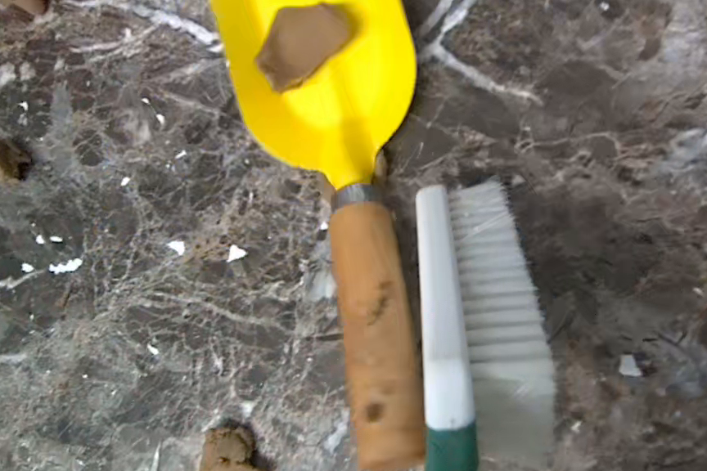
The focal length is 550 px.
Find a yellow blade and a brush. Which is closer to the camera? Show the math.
Yellow blade: pixel (326, 123), depth ≈ 20.2 cm
Brush: pixel (484, 342), depth ≈ 12.3 cm
Comparison: 12.3 < 20.2
Closer to the camera: brush
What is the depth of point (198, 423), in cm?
21.4
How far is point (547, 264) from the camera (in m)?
0.183
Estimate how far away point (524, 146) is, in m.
0.190
